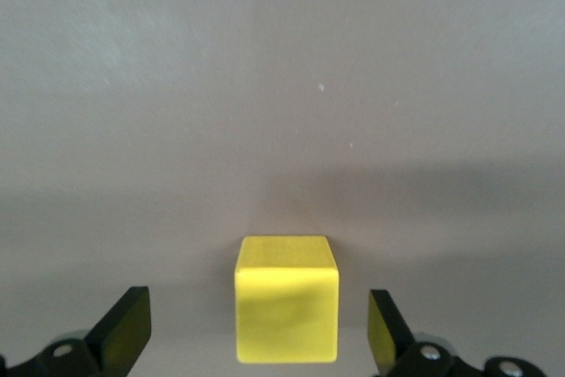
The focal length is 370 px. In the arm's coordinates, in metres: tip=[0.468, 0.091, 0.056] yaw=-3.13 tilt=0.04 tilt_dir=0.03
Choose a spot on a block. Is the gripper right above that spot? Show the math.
Block: at (286, 273)
Going straight down, the gripper lands at: (265, 286)
Gap right in the image ~ 0.010 m
Gap up in the image ~ 0.005 m
Image right, in the arm's axes = (cos(yaw), sin(yaw)) = (cos(-3.13), sin(-3.13)) = (-1.000, -0.012)
Image up, in the arm's axes = (-sin(yaw), cos(yaw)) = (0.012, -1.000)
Move = gap right * image right + gap up * image up = 0.010 * (-1.000, -0.012) + 0.005 * (0.012, -1.000) = (-0.010, -0.005) m
Target = tip + move = (0.468, 0.091) + (-0.010, -0.005) = (0.458, 0.086) m
Distance to move = sqrt((-0.010)**2 + (-0.005)**2) = 0.011 m
Lined up (within 0.02 m)? 0.011 < 0.02, so yes
